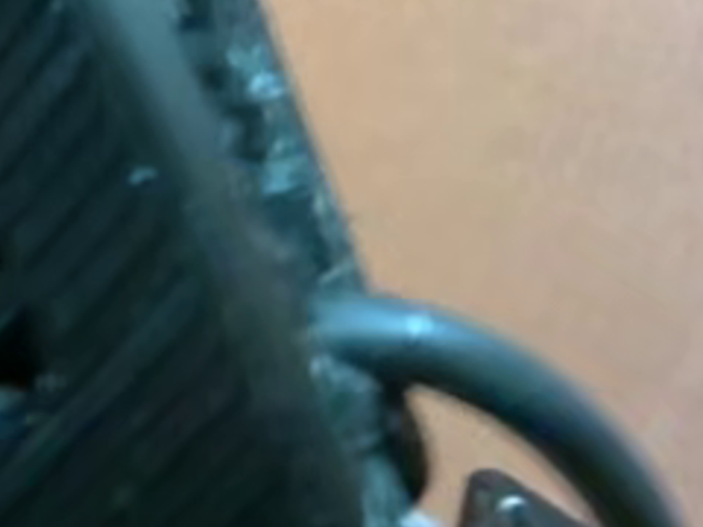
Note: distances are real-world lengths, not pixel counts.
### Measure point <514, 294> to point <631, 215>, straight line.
8.1 cm

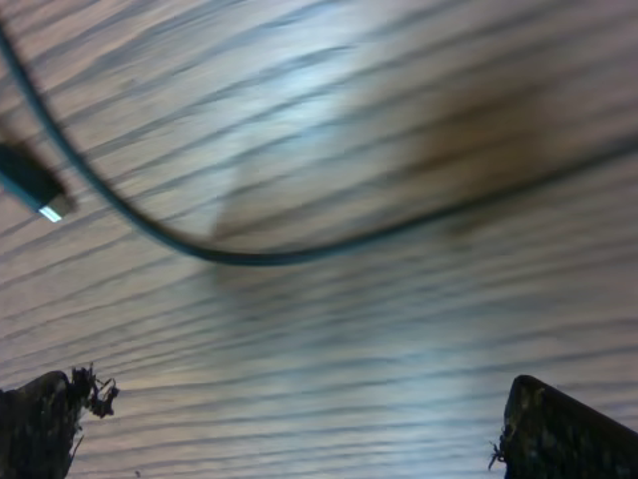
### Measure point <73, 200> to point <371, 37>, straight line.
11.2 cm

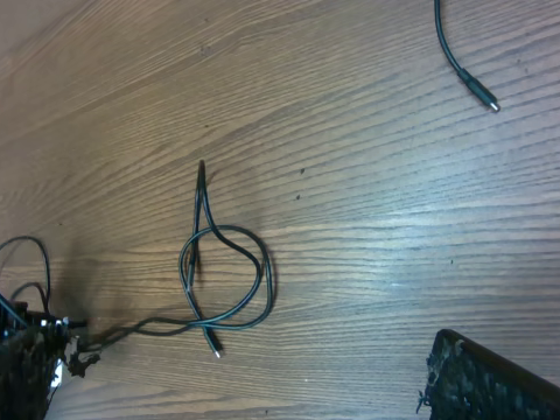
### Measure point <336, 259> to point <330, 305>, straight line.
4.1 cm

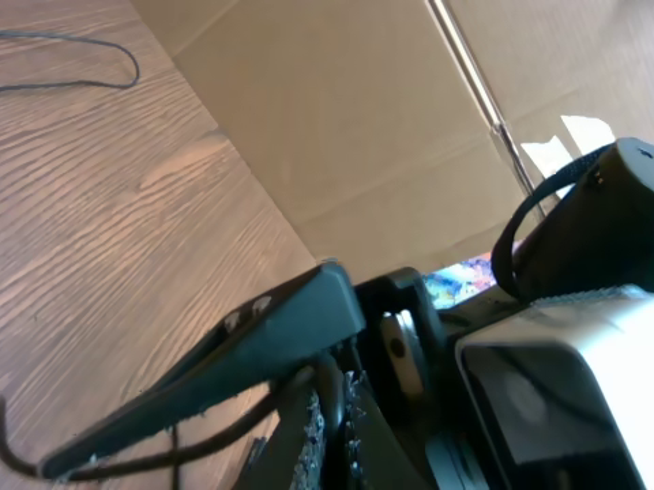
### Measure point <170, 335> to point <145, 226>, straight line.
15.3 cm

